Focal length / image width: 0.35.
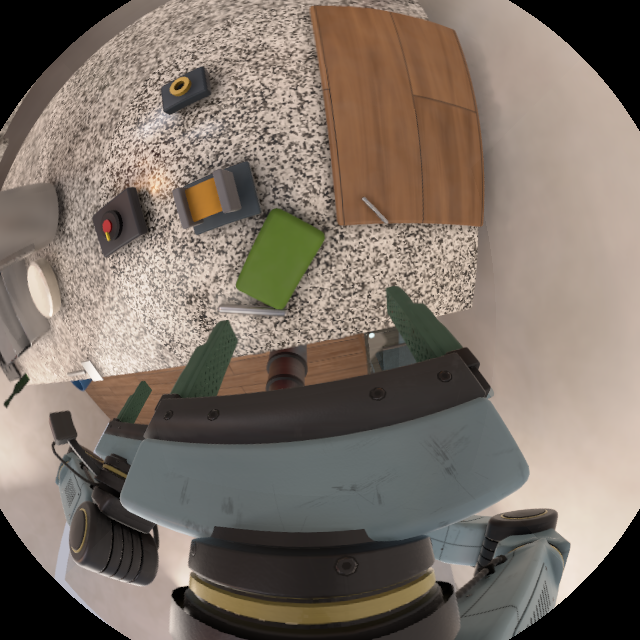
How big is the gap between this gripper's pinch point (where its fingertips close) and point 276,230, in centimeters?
22.6

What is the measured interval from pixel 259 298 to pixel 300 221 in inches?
5.88

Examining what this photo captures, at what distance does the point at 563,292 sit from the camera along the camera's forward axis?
250 millimetres

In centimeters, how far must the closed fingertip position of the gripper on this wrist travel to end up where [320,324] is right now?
29.3

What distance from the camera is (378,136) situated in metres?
0.258

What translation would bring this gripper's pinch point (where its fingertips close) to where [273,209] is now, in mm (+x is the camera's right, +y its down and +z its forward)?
(-63, -168, 160)

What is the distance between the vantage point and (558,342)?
27.7 centimetres

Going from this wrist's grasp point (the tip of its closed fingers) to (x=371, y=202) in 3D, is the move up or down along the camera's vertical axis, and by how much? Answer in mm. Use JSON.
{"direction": "up", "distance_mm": 183}

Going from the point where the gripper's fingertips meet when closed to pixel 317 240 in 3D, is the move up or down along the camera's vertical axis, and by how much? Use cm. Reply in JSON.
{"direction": "up", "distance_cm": 12.2}

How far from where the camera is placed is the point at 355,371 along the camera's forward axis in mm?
1743

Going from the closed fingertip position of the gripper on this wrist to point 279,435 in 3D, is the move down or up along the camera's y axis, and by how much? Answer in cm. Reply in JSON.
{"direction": "down", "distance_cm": 3.3}

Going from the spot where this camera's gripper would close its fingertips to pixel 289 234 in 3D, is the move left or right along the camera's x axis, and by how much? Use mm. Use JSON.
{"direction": "left", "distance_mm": 39}

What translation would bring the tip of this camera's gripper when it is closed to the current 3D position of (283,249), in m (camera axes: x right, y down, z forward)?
(-0.049, -0.109, 0.188)

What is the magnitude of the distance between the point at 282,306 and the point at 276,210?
16.6 cm

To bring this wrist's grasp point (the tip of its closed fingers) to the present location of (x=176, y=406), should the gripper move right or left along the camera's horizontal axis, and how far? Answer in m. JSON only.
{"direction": "left", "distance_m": 0.043}

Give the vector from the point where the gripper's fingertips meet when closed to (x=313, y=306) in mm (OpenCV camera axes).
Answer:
(-4, -23, 271)

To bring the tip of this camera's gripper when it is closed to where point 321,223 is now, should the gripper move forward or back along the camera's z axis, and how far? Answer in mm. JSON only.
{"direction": "forward", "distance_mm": 194}

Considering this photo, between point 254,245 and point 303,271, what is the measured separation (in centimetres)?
9.2

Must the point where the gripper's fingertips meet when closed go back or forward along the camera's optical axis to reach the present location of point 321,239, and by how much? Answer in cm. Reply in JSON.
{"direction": "forward", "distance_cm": 18.5}

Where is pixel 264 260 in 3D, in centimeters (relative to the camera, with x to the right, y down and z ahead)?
(-9.0, -9.7, 34.7)
